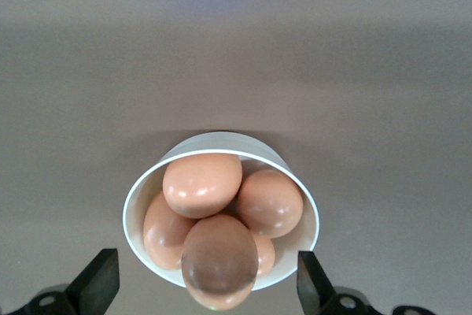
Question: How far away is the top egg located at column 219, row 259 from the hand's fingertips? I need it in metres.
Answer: 0.014 metres.

